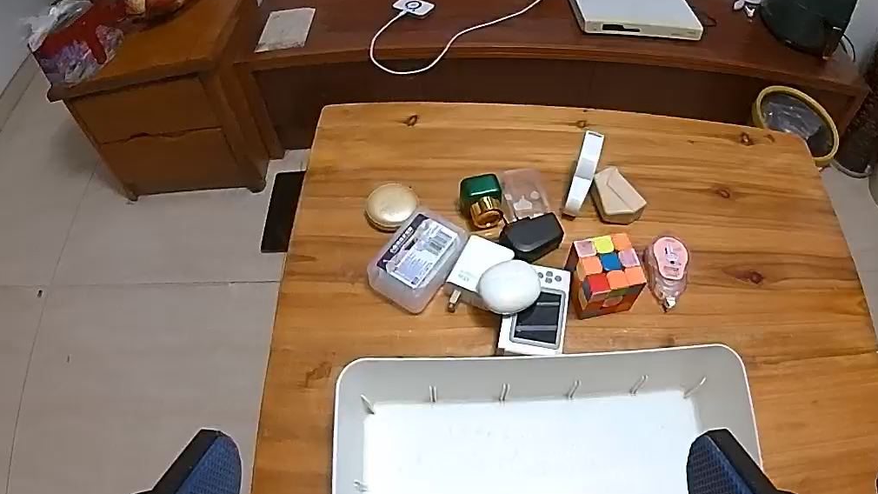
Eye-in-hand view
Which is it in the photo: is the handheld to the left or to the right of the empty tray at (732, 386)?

left

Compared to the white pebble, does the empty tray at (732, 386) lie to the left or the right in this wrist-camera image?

right

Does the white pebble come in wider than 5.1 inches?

no

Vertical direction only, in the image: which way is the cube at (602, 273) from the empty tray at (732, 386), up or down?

up

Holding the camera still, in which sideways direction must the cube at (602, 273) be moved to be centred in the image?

left

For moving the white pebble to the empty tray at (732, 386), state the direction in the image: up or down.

down

